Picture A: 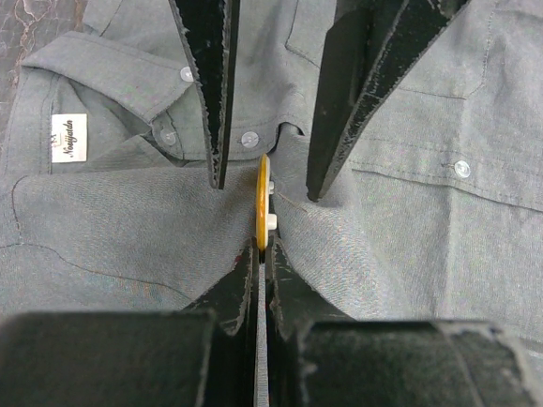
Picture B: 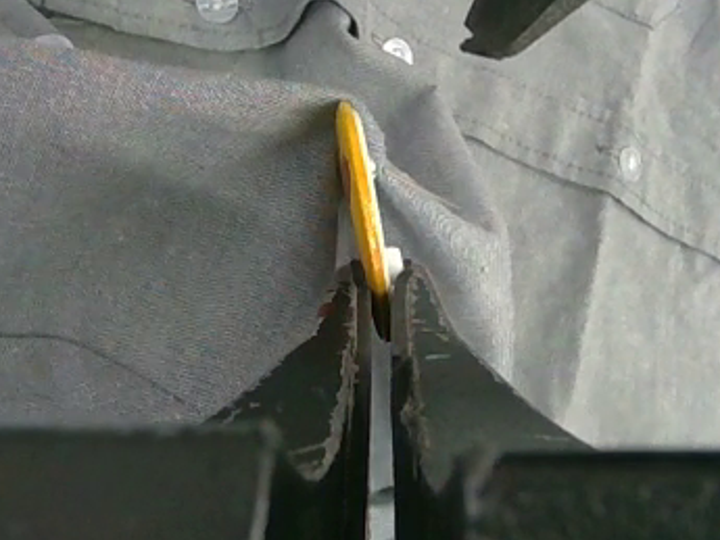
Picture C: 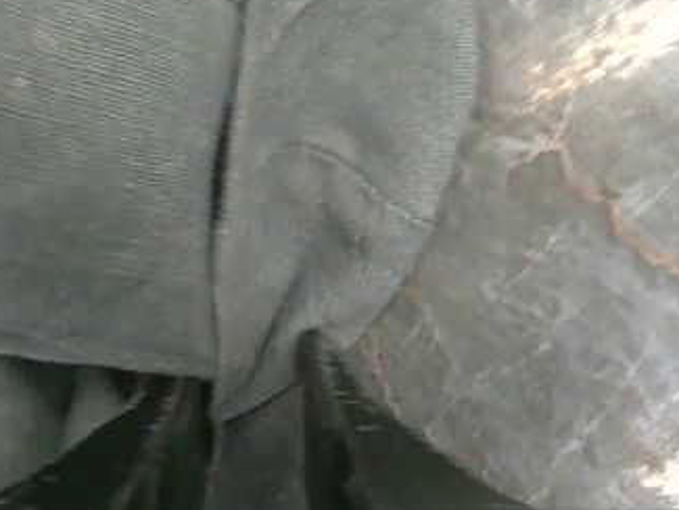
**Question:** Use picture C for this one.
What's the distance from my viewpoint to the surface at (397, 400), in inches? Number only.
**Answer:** 5.9

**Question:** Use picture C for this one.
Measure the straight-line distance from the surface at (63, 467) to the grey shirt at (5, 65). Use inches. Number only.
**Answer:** 2.0

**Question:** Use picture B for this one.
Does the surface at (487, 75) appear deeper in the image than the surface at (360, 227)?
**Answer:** Yep.

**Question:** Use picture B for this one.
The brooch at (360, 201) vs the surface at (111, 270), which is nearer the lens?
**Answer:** brooch at (360, 201)

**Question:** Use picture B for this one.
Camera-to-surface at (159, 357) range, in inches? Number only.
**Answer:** 6.7

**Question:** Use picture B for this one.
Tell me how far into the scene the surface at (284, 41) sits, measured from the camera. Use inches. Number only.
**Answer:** 9.0

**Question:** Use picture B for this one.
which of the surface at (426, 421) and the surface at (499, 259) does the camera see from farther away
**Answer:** surface at (499, 259)

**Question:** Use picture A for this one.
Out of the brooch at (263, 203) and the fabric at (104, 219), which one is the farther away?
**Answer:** fabric

